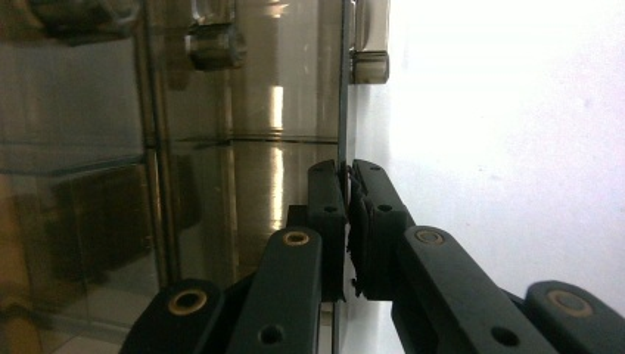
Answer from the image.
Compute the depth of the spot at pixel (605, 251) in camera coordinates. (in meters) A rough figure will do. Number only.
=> 0.11
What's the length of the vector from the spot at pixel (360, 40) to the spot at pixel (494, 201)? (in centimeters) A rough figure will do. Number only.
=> 7
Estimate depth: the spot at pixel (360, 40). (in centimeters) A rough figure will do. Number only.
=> 9
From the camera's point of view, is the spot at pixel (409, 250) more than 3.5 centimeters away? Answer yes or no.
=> yes
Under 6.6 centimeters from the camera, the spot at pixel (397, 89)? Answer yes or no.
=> no
